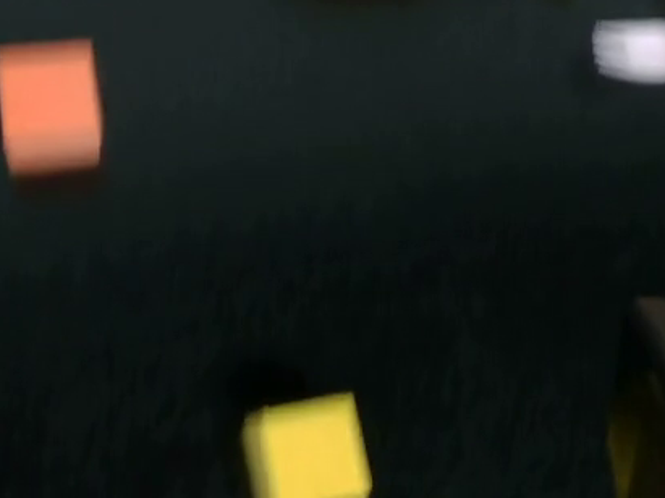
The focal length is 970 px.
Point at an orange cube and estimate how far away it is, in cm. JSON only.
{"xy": [46, 78], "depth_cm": 39.2}
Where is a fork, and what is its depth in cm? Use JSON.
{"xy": [652, 49], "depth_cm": 50.3}
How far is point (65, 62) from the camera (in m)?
0.397
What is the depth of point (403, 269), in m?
0.434
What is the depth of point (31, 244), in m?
0.403
